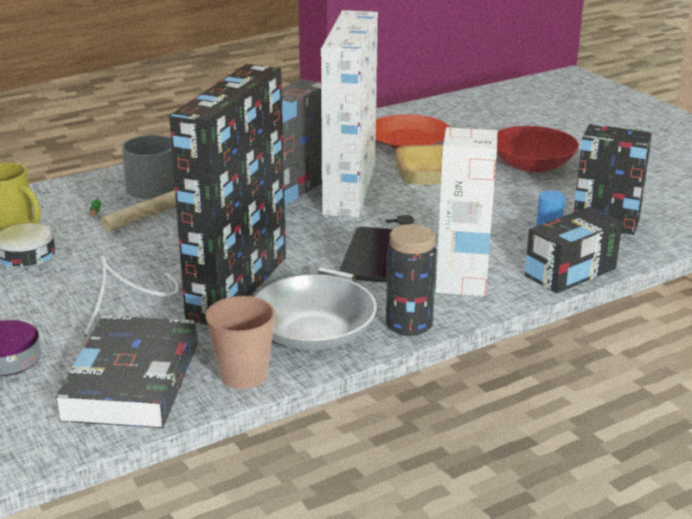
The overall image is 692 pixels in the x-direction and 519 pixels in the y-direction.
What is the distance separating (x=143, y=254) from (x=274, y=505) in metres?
0.73

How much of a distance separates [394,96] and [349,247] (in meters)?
1.21

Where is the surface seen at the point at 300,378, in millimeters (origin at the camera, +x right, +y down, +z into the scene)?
(-56, 147, 1356)

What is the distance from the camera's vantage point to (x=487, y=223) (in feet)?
4.86

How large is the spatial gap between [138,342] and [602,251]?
666 mm

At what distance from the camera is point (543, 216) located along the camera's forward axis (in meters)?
1.69

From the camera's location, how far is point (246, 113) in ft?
4.64

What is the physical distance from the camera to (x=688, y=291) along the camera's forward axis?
290.4 cm

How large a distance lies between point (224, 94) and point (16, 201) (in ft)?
1.47

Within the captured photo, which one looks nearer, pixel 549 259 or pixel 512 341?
pixel 549 259

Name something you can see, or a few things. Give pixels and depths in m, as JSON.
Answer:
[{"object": "cup", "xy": [241, 347], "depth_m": 1.296}, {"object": "jar", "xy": [411, 279], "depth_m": 1.395}]

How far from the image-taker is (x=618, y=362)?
102.50 inches

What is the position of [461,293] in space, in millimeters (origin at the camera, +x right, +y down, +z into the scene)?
(162, 48, 1537)

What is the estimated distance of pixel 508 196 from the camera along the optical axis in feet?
5.98

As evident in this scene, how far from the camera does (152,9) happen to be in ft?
14.82

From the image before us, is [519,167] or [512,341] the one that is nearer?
[519,167]

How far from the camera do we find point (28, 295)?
1532 mm
